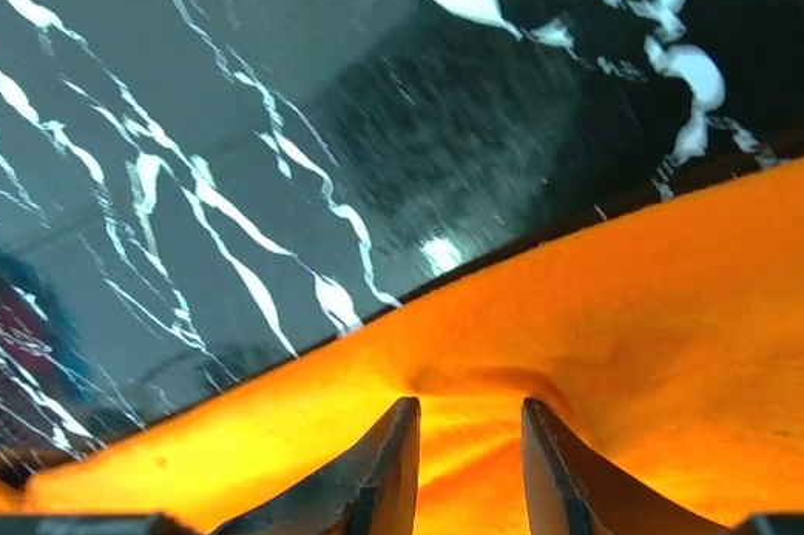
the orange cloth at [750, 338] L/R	Right
